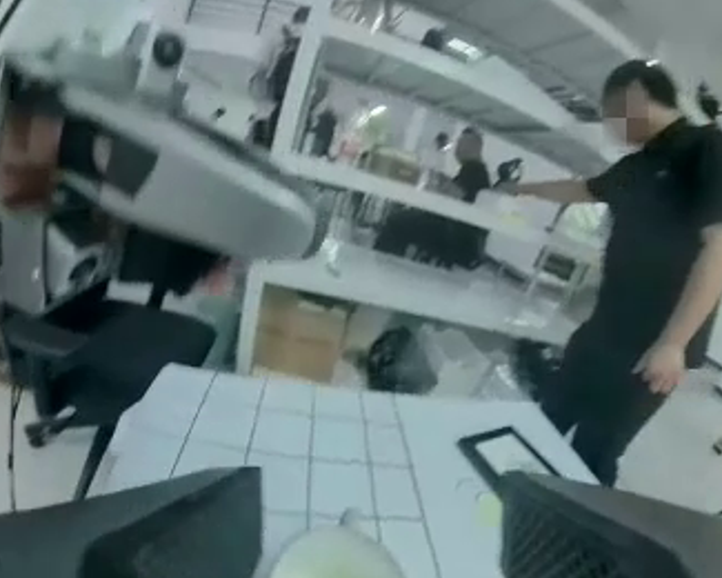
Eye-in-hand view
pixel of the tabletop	[341, 412]
